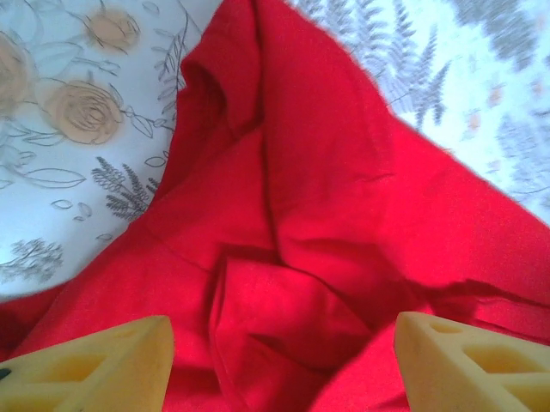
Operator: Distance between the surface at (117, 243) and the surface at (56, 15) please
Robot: 9.8 cm
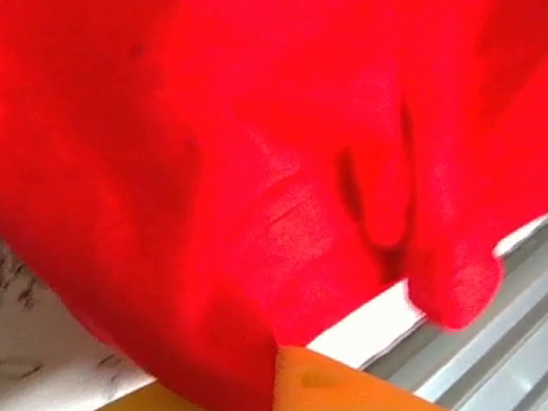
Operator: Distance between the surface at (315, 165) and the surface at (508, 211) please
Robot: 6.9 cm
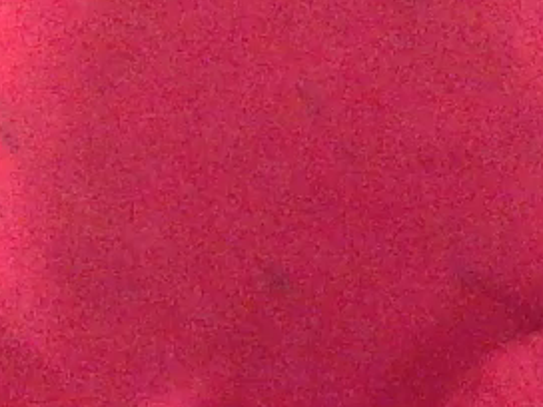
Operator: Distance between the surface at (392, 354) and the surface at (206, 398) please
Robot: 2.4 cm
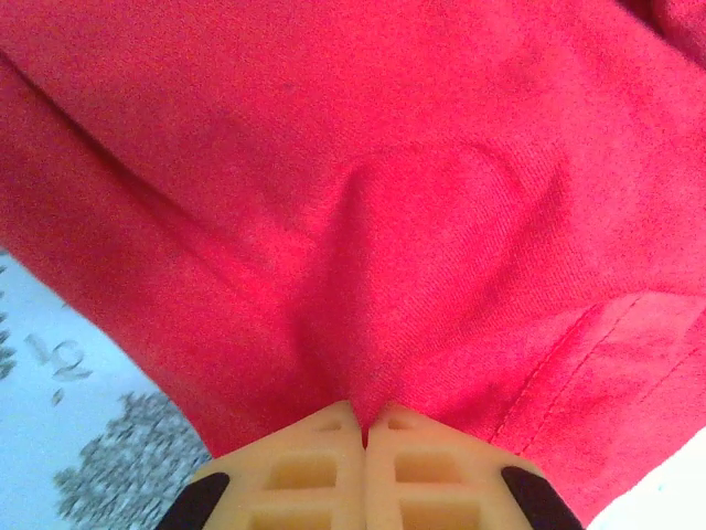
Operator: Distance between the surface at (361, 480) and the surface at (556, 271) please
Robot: 5.5 cm
